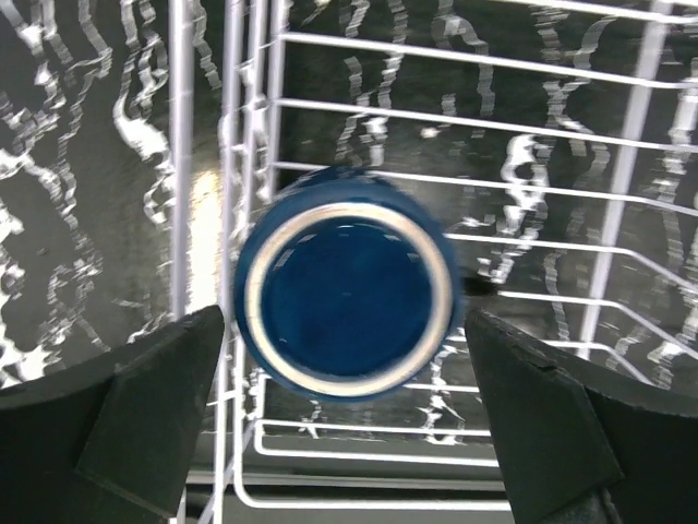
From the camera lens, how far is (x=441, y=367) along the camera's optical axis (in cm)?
26.9

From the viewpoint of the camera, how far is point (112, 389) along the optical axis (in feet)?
0.26

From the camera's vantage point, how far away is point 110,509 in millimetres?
82

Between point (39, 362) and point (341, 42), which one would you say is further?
point (39, 362)

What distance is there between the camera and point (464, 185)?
24.8 cm

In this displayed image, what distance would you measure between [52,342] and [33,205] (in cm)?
7.9

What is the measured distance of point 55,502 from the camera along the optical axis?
0.07 metres

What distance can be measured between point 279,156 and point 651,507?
215mm

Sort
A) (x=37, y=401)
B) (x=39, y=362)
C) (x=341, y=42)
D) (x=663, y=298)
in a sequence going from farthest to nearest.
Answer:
(x=663, y=298), (x=39, y=362), (x=341, y=42), (x=37, y=401)

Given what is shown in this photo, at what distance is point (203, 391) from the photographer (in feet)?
0.43

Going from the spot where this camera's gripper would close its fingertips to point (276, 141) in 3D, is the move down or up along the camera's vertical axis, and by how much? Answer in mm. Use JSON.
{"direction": "up", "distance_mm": 88}

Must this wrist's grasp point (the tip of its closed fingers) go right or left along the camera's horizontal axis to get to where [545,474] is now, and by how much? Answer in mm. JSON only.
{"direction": "right", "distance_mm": 44}

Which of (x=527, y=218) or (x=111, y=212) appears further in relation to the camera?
(x=527, y=218)

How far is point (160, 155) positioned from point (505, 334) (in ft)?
0.66

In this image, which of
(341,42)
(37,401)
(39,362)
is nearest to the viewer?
(37,401)

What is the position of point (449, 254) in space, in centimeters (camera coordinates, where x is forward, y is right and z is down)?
(14.4, 3.4, -0.4)

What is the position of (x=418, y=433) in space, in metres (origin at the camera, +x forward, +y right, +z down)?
(0.278, 0.044, 0.110)

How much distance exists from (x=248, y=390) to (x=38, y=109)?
19.1 cm

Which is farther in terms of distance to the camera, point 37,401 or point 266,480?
point 266,480

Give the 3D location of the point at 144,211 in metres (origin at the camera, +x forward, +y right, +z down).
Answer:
(0.235, -0.115, -0.031)

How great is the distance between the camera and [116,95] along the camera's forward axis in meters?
0.22

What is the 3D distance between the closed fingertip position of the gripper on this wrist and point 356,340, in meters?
0.008

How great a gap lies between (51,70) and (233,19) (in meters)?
0.10

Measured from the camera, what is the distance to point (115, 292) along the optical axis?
0.24 meters

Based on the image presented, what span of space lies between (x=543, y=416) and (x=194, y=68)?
0.744 feet

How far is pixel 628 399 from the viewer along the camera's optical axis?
0.07 meters

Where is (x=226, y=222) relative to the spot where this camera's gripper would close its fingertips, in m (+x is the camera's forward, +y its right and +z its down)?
(0.091, -0.068, -0.044)
